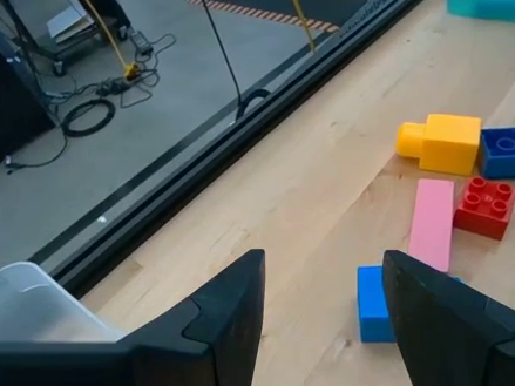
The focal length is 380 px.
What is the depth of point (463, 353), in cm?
6.6
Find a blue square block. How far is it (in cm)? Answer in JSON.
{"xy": [508, 157], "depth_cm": 26.0}
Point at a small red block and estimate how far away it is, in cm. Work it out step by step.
Position in the image: (485, 208)
Edge pixels: (477, 232), (492, 181)
Size in pixels = √((492 − 477)² + (232 − 181)²) = 53 px
Real size ≈ 3.6 cm
Depth = focal length × real size ÷ size in pixels = 380 × 3.6 ÷ 53 = 25.8 cm
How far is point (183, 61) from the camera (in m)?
2.32
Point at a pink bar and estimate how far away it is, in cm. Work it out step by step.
Position in the image: (429, 245)
Edge pixels: (412, 223), (452, 226)
Size in pixels = √((452 − 412)² + (226 − 223)²) = 40 px
Real size ≈ 2.4 cm
Depth = focal length × real size ÷ size in pixels = 380 × 2.4 ÷ 40 = 22.8 cm
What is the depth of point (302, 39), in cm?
226.8
